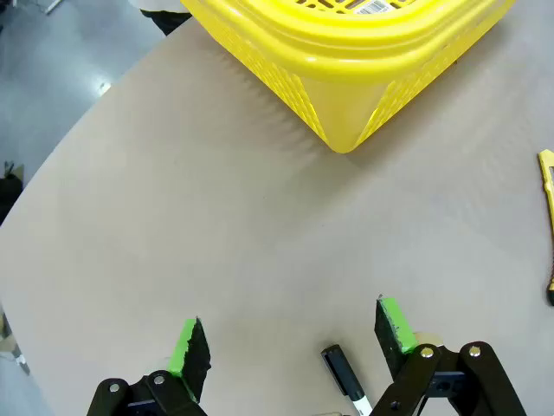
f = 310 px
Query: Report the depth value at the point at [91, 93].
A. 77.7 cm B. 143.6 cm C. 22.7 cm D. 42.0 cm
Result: B.
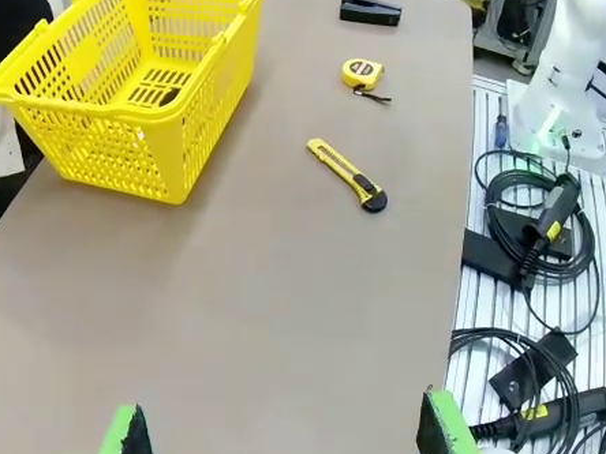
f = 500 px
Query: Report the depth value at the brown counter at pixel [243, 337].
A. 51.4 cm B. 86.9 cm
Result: A.
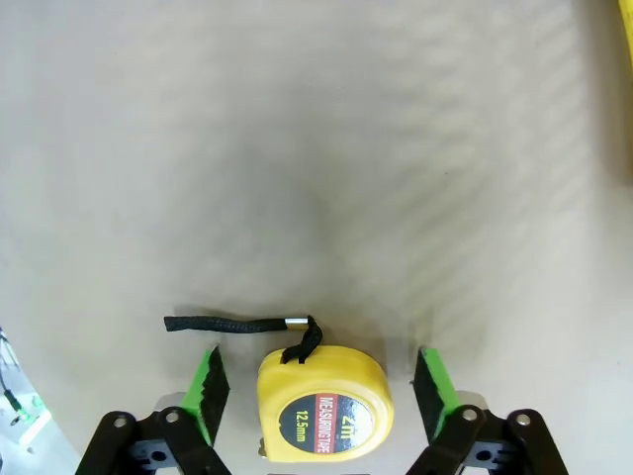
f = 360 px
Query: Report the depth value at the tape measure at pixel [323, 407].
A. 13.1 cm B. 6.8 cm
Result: A.
